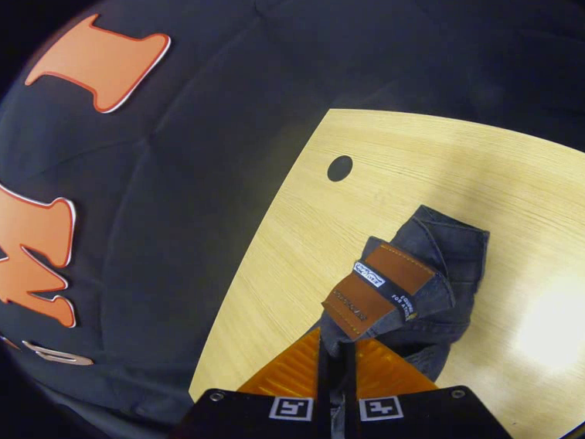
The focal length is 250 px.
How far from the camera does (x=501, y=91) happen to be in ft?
1.35

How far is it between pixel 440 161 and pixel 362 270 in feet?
0.84

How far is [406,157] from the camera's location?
332mm

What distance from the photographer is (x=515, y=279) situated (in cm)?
16.9

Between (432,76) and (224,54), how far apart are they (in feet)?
1.56

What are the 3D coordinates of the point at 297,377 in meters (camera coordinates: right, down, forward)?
(-0.001, 0.073, 0.082)

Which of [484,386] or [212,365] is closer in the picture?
[484,386]

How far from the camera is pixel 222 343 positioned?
55.1cm

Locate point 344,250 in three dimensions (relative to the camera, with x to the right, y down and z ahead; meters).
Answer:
(0.078, 0.053, 0.366)

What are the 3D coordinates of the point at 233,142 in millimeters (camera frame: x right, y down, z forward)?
(-110, -157, 423)

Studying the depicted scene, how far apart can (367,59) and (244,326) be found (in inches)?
28.46

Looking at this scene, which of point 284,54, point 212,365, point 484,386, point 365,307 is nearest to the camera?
point 365,307

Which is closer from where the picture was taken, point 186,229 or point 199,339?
point 186,229

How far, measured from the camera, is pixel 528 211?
17.5cm

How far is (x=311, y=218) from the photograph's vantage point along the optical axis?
17.43 inches

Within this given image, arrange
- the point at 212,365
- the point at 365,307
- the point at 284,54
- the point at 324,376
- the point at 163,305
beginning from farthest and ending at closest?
the point at 212,365, the point at 163,305, the point at 284,54, the point at 365,307, the point at 324,376

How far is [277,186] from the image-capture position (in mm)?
532

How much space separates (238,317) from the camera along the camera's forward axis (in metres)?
0.52

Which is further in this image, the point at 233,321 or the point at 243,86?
the point at 233,321

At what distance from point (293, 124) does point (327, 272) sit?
33.1 centimetres

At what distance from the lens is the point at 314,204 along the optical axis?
1.477ft

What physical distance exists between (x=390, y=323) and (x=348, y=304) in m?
0.03

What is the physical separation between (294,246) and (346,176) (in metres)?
0.17
